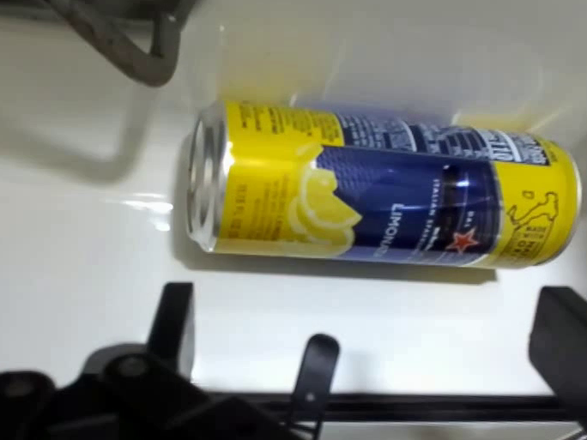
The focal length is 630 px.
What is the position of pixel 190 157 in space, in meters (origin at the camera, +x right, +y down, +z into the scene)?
(-0.041, -0.025, 0.248)

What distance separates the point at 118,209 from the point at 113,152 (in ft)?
0.085

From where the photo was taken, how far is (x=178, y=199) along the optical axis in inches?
10.56

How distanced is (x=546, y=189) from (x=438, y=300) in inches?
3.19

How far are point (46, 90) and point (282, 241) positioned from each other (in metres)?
0.104

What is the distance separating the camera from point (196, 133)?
24.3 cm

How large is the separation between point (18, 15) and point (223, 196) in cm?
8.9

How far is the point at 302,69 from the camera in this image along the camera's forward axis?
9.27 inches

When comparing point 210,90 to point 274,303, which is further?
point 274,303

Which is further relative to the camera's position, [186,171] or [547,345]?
[186,171]

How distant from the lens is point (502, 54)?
23.9 centimetres

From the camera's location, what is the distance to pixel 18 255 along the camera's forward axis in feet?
0.862

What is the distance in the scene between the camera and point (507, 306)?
0.316m

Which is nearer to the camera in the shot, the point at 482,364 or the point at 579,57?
the point at 579,57

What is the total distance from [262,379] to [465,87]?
0.152 m

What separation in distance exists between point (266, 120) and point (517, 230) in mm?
106

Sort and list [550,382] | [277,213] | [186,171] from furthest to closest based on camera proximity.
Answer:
[186,171], [277,213], [550,382]

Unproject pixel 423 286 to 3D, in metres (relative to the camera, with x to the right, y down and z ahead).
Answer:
(0.062, 0.032, 0.307)

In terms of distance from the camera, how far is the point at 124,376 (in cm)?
10.9

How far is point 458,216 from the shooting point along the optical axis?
24.0cm

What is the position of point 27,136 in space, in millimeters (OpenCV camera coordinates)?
(-106, -33, 245)

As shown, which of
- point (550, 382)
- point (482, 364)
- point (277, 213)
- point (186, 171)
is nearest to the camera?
point (550, 382)

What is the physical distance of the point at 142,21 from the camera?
21.0cm
